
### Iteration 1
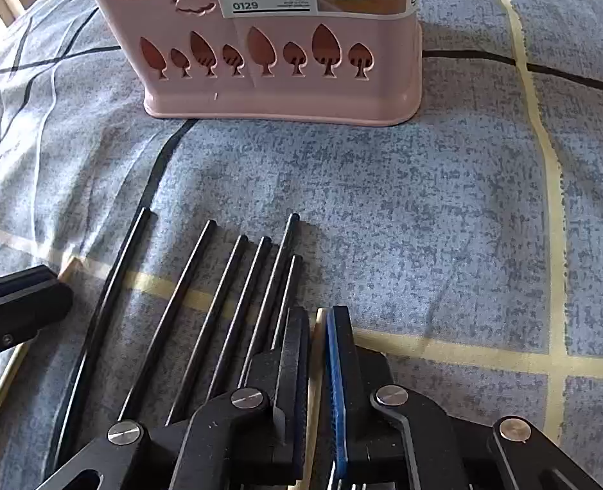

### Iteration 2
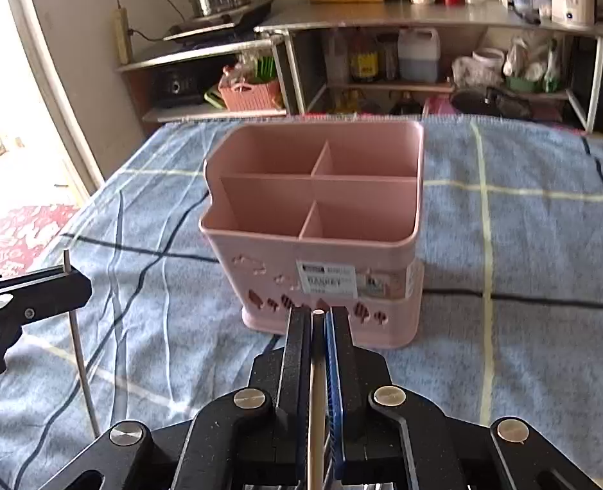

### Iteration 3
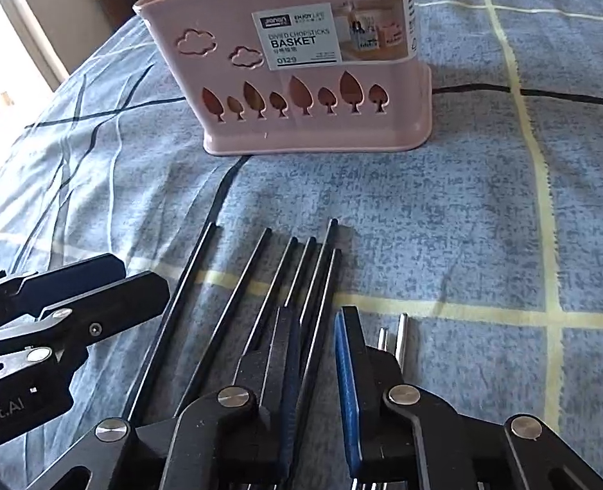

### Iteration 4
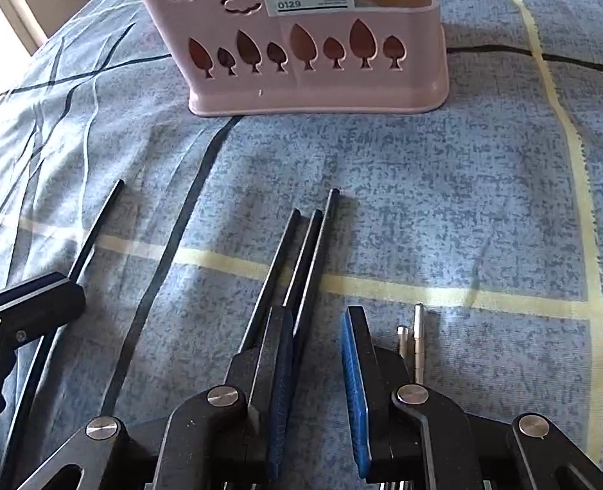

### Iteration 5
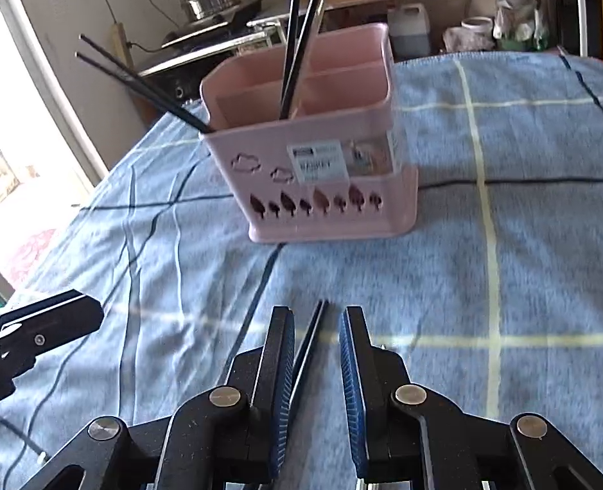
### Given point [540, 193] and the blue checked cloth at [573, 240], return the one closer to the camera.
the blue checked cloth at [573, 240]

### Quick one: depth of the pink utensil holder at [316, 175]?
28.4 centimetres

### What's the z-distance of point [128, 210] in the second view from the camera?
49.8 centimetres

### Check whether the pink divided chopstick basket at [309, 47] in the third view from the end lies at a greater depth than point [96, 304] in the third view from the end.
yes

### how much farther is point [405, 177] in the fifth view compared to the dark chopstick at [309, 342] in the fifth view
4.0 centimetres

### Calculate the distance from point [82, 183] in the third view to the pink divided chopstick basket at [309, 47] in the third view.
20.6 centimetres

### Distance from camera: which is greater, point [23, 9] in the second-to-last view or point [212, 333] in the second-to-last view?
point [23, 9] in the second-to-last view

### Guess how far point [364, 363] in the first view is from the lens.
9.2 centimetres

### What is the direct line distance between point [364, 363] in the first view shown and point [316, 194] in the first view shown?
7.8 centimetres

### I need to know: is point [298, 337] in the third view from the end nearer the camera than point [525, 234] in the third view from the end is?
yes

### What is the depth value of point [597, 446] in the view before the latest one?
8.6 centimetres

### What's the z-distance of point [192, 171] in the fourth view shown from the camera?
18.4 centimetres

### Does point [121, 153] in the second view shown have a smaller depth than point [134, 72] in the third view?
no

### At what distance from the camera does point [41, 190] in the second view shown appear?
221.1 centimetres

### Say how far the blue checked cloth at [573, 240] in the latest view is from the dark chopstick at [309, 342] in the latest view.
19.7 centimetres

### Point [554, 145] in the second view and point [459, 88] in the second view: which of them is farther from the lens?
point [459, 88] in the second view

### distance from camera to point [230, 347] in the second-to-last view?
13.5 centimetres

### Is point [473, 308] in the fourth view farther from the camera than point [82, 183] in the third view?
no

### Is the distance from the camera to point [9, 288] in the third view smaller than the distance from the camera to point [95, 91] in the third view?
yes

